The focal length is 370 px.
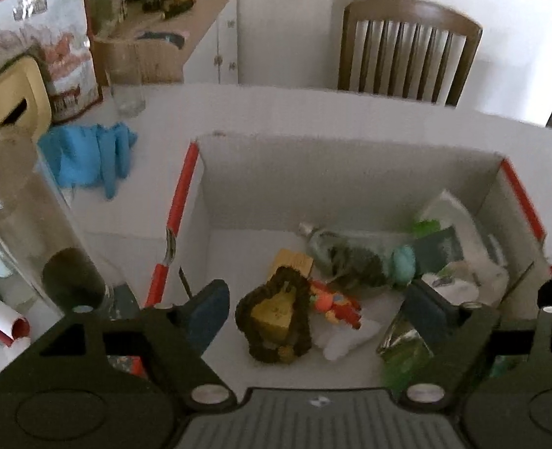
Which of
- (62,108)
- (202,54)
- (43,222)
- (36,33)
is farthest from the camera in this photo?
(202,54)

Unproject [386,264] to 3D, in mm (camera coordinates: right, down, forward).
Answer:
(101, 38, 328)

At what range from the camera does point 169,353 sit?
0.078 metres

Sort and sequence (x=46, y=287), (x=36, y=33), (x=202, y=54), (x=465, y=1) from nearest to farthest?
(x=46, y=287) → (x=36, y=33) → (x=202, y=54) → (x=465, y=1)

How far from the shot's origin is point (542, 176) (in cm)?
42.6

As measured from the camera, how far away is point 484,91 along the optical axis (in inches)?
45.17

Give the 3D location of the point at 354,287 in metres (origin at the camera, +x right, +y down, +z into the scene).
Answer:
(0.062, 0.051, 0.286)

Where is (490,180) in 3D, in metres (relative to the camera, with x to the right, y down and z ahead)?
(0.199, -0.039, 0.299)

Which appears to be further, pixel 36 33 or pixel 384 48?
pixel 384 48

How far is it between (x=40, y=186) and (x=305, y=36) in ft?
3.519

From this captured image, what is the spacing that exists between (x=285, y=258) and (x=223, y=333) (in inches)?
3.22

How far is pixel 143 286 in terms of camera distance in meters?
0.320

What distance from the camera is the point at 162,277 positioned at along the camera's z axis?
207 millimetres

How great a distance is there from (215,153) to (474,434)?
0.918 ft

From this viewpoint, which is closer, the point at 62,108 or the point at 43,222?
the point at 43,222

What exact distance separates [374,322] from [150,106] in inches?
17.31

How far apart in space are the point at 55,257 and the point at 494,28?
1.337m

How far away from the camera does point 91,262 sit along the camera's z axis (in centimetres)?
28.0

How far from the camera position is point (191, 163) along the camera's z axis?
0.892ft

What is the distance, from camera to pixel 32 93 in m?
0.401

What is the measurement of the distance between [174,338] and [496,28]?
4.417 ft

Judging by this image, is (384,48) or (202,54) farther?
(384,48)

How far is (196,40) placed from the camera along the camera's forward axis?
2.101 ft
